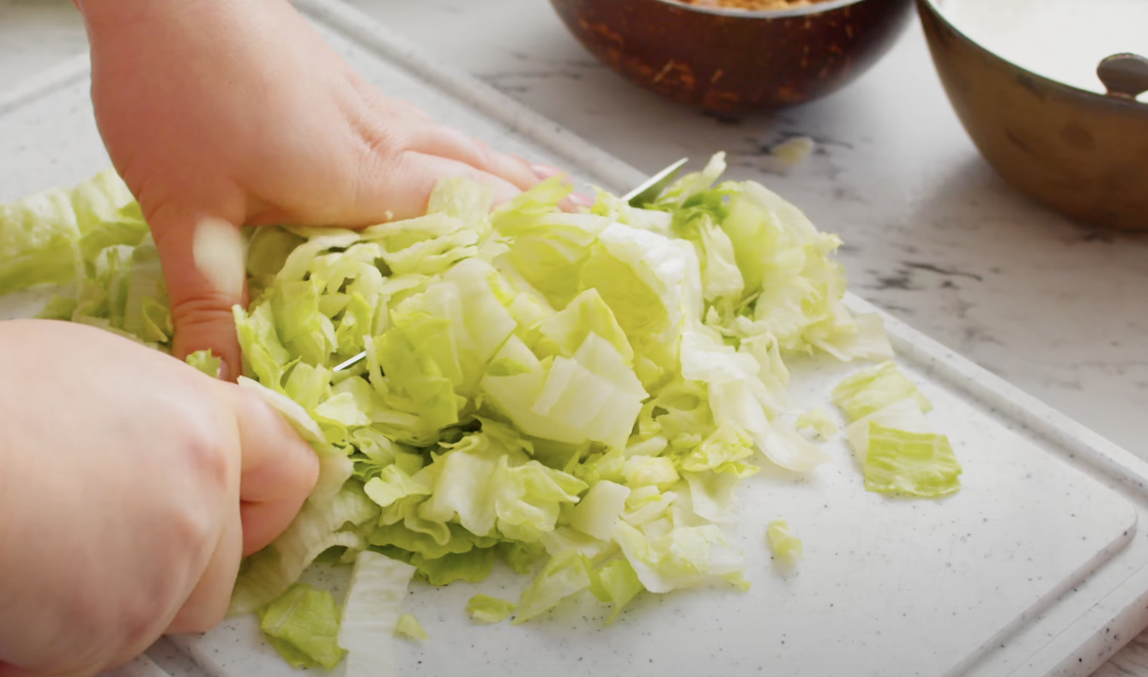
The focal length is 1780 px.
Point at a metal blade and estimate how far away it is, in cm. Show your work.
Position in the image: (630, 199)
Edges: (338, 370), (686, 161)
Apparent span = √((686 − 338)² + (370 − 161)²) = 406 px
Physical span ≈ 14.9 cm
Distance from the camera = focal length × physical span / apparent span = 1780 × 14.9 / 406 = 65.3 cm
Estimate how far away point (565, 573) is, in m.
0.54
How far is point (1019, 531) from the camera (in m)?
0.56
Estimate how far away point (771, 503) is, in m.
0.57
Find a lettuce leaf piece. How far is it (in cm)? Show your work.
Position in the image: (680, 557)
Edges: (622, 550), (744, 563)
Apparent span = √((744 − 622)² + (563 − 550)²) = 123 px
Physical span ≈ 3.7 cm
Distance from the camera = focal length × physical span / apparent span = 1780 × 3.7 / 123 = 53.5 cm
